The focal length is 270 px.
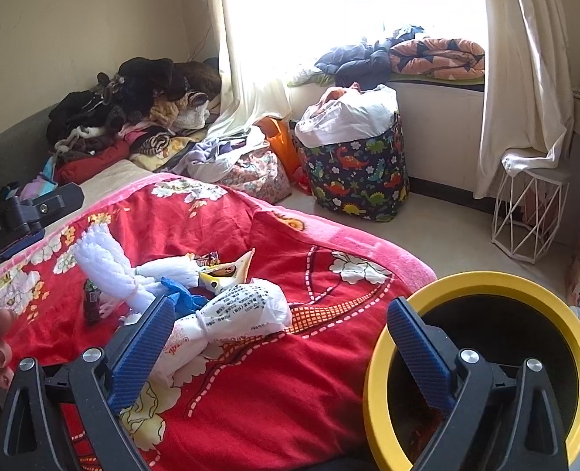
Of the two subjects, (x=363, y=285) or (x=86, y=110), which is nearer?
(x=363, y=285)

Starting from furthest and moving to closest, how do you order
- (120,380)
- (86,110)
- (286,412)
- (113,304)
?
(86,110) → (113,304) → (286,412) → (120,380)

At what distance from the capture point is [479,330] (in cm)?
25.8

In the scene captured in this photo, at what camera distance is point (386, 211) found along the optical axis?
124.7cm

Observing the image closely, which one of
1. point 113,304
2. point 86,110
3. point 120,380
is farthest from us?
point 86,110

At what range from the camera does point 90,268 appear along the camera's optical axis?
0.168 meters

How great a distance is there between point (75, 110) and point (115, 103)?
0.328 meters

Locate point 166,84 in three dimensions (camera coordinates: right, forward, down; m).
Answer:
(-0.772, 1.350, -0.944)

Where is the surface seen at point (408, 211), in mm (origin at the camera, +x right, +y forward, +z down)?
(627, 1314, -120)

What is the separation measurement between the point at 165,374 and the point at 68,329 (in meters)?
0.207

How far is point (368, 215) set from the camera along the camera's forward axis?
1268 mm

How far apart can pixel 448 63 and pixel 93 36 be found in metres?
2.682

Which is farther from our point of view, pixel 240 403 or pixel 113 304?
pixel 113 304

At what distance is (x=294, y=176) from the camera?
1.708 meters

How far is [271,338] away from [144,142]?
167.3cm

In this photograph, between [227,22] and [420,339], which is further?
[227,22]

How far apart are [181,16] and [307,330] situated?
117.96 inches

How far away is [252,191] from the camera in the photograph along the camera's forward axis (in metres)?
1.463

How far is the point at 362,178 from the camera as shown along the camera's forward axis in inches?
45.21

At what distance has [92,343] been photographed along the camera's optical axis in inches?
9.22

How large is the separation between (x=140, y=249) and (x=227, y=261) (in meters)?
0.179

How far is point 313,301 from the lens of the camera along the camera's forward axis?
0.298 meters

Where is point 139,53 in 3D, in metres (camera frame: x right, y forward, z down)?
(-1.371, 1.727, -1.657)
